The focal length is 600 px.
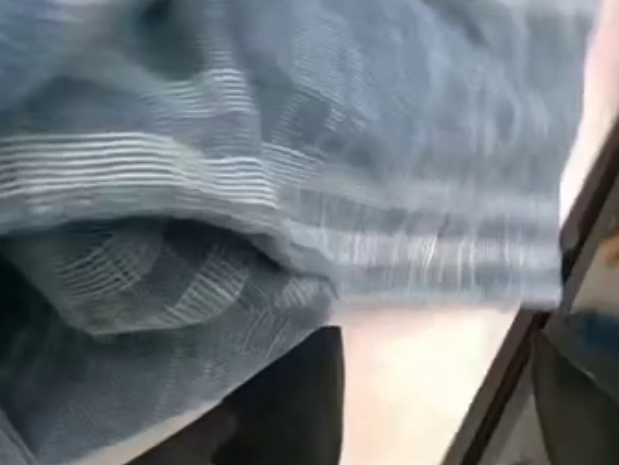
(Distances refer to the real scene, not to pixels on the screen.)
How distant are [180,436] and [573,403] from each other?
0.054 m

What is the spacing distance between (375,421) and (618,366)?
0.112 m

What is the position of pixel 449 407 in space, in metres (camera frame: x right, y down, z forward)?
(0.047, 0.058, 0.191)

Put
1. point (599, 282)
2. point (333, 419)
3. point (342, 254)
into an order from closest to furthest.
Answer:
point (333, 419)
point (342, 254)
point (599, 282)

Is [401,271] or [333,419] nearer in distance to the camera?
[333,419]

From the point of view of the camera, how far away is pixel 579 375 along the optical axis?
0.080 m

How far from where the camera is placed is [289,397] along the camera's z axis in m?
0.076

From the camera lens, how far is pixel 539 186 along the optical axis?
19.9 cm

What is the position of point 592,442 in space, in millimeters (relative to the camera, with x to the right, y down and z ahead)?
(39, 29, 76)

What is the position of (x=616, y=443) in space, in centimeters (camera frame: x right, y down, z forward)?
(3.8, 2.7, 6.9)

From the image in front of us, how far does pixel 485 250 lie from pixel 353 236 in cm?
5.5

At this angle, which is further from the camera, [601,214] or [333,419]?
[601,214]

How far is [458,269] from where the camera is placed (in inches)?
7.34

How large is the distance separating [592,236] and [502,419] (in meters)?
0.081

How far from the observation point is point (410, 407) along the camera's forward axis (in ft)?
0.612

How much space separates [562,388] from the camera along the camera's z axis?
0.281ft

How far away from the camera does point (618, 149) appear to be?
0.755 feet

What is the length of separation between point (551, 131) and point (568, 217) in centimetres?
4.0

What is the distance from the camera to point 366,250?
16.6 cm

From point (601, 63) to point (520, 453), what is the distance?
15.8cm

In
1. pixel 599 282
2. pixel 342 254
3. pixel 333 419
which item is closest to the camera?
pixel 333 419

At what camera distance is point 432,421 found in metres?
0.189
